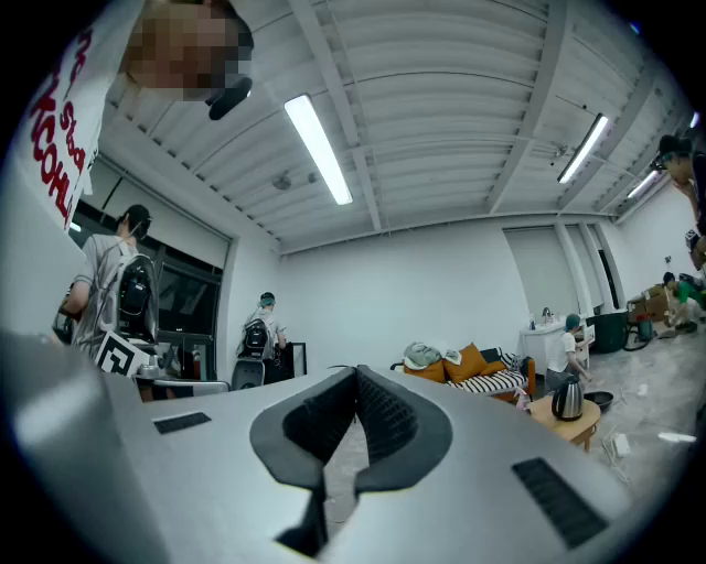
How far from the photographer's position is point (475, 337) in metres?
2.03

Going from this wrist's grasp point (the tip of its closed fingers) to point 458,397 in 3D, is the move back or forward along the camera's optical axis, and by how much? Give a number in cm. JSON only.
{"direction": "back", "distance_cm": 3.9}

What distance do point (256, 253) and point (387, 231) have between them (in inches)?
89.54

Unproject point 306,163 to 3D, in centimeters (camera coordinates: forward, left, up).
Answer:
(160.8, 55.8, 137.0)

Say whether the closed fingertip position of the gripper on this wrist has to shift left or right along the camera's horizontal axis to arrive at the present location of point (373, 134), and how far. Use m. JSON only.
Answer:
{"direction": "right", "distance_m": 0.187}

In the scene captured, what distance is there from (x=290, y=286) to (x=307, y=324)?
31.80 inches

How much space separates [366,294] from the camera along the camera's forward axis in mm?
2631

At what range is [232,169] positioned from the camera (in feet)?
4.78

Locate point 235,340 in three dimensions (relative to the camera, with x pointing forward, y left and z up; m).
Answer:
(1.903, 1.613, -0.762)

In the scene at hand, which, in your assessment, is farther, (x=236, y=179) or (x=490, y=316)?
(x=490, y=316)

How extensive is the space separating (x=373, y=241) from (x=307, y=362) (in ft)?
7.71

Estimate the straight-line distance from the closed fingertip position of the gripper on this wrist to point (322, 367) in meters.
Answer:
2.74

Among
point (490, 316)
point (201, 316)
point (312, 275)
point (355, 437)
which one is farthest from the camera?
point (312, 275)

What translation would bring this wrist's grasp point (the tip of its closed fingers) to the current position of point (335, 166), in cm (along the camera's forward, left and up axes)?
(124.6, 17.4, 114.2)

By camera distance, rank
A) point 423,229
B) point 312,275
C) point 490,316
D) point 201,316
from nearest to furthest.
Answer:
point 201,316 → point 490,316 → point 423,229 → point 312,275

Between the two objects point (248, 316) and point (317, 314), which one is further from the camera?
point (317, 314)

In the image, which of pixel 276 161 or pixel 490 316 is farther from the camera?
pixel 490 316

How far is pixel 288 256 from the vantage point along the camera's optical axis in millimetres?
3258

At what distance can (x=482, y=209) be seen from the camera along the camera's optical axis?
7.475 feet

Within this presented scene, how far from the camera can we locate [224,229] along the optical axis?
2.01 m

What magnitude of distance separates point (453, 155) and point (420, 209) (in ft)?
3.38

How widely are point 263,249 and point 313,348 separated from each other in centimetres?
192.0

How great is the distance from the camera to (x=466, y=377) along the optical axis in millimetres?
1686

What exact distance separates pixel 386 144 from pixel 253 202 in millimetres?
1903

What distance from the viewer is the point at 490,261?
2245 millimetres

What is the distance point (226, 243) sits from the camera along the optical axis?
2185 millimetres

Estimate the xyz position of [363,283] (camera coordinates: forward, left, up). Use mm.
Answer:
(2695, -130, 11)
